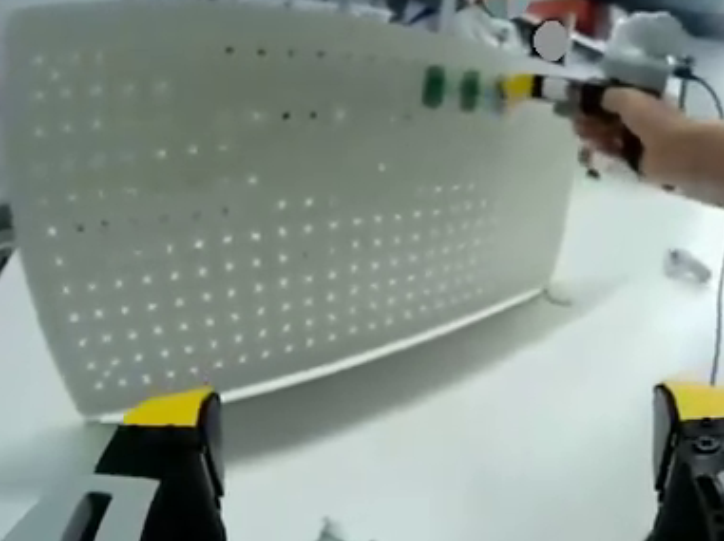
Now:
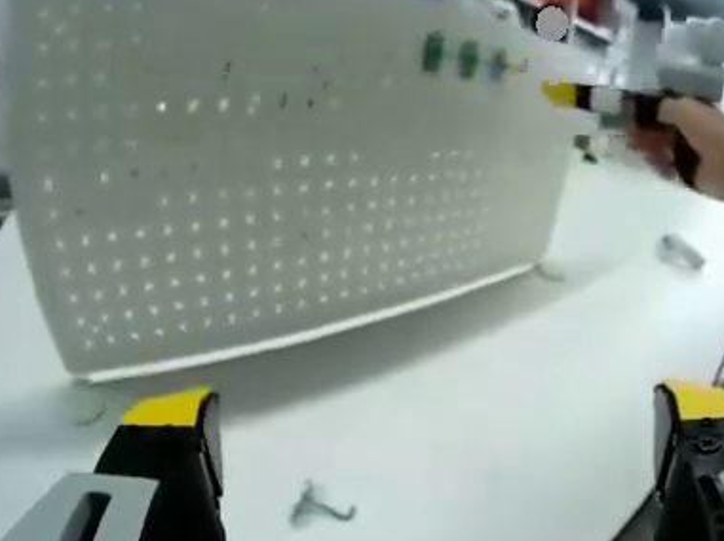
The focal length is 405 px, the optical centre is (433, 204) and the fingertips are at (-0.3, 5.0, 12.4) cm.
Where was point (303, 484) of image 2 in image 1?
[321, 522]
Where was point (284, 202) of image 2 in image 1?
[289, 243]
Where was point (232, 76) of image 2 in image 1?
[232, 118]
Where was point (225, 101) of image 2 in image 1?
[226, 144]
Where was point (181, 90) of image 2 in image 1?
[181, 135]
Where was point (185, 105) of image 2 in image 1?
[185, 150]
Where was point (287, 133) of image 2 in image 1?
[291, 173]
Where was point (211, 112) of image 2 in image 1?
[212, 155]
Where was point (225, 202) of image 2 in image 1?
[230, 246]
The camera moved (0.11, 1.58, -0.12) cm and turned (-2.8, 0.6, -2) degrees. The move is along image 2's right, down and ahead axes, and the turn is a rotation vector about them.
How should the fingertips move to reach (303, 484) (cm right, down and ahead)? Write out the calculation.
Same point in image 1: (321, 522)
Lens distortion: too large to triangulate
Depth by eye ~ 24.9 cm
Right of the camera ~ -10.2 cm
Down from the camera ~ 21.9 cm
Offset = (right, down, depth) - fingertips = (-10.2, 21.9, 24.9) - (-0.3, 5.0, 12.4) = (-9.9, 16.9, 12.5) cm
If I closed now, would that point be between the fingertips? no
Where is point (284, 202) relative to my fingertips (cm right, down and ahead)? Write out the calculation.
Same point in image 1: (289, 243)
Lens distortion: too large to triangulate
Depth by eye ~ 35.2 cm
Right of the camera ~ -13.6 cm
Down from the camera ~ -0.2 cm
Offset = (right, down, depth) - fingertips = (-13.6, -0.2, 35.2) - (-0.3, 5.0, 12.4) = (-13.3, -5.2, 22.8) cm
If I closed now, would that point be between the fingertips? no
